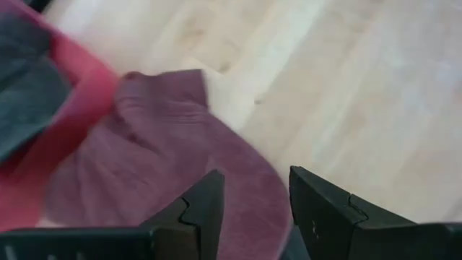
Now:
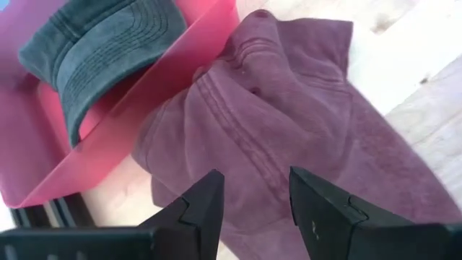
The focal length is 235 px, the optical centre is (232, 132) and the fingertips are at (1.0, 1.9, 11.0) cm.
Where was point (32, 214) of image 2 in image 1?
out of view
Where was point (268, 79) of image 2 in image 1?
[137, 128]
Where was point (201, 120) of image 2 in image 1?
[93, 169]
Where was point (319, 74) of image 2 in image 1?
[183, 112]
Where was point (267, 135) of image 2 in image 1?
[144, 170]
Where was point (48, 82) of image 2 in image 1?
out of view
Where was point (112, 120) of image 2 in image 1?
[14, 187]
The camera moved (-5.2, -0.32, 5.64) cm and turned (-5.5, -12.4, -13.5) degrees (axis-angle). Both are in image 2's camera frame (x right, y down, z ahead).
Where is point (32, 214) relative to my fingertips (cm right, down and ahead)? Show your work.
Same point in image 1: out of view, so can't triangulate
Estimated depth ≈ 24.1 cm
Right of the camera ≈ -20.9 cm
Down from the camera ≈ 8.6 cm
Offset = (right, down, depth) - fingertips = (-20.9, 8.6, 24.1) - (1.0, 1.9, 11.0) = (-21.9, 6.7, 13.1) cm
Would the fingertips close on that exact spot? no
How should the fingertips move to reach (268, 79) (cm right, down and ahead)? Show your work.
Same point in image 1: (137, 128)
Lens distortion: small
With the camera's turn undone = (137, 128) rotated by (5.5, 12.4, 13.5) degrees = (197, 91)
Parallax in x = 197 - 268 = -71 px
Pixels from centre = 197 - 232 = -35 px
Depth = (focal length * move right - pixels from centre * move ahead) / parallax = (235 * (-5.2) - (-35) * 5.64) / (-71) = (-1222 - (-197.4)) / (-71) = -1024.6 / (-71) = 14.4 cm
Right of the camera = (x - centre x) * depth / focal length = (268 - 232) * 14.4 / 235 = 2.2 cm
Down from the camera = (y - centre y) * depth / focal length = (79 - 132) * 14.4 / 235 = -3.2 cm
Offset = (right, down, depth) - fingertips = (2.2, -3.2, 14.4) - (1.0, 1.9, 11.0) = (1.2, -5.1, 3.4) cm
Would the fingertips close on that exact spot? no
